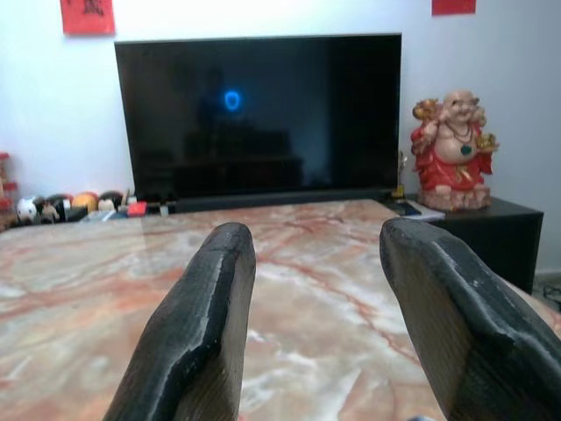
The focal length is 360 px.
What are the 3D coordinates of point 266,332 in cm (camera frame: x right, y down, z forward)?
(-1.4, 13.0, 36.3)

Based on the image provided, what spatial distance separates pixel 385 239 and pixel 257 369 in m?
0.25

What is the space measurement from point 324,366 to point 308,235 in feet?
1.18

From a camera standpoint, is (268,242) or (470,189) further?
(470,189)

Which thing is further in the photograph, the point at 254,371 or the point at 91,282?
the point at 91,282

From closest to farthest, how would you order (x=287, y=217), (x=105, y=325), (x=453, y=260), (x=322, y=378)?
(x=453, y=260), (x=322, y=378), (x=105, y=325), (x=287, y=217)

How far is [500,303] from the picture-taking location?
2.38 inches

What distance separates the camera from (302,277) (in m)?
0.48

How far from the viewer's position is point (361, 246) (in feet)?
1.91

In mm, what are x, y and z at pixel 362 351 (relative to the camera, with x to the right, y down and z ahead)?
(77, 134, 325)

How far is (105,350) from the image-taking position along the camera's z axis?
350 millimetres

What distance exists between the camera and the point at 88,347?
1.164 feet

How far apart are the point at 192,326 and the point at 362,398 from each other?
0.26 m

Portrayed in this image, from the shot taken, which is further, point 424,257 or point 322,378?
point 322,378

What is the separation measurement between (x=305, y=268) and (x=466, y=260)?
44.6 centimetres

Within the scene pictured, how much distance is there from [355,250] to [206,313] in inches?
20.82

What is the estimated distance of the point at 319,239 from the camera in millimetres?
631

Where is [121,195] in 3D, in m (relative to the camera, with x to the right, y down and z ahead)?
(-0.677, -0.049, 1.506)

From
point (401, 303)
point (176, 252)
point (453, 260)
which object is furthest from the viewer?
point (176, 252)

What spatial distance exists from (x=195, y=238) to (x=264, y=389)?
431mm

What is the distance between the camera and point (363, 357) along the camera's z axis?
31.7 centimetres

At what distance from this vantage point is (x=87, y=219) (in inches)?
46.82

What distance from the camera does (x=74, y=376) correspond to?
0.31m
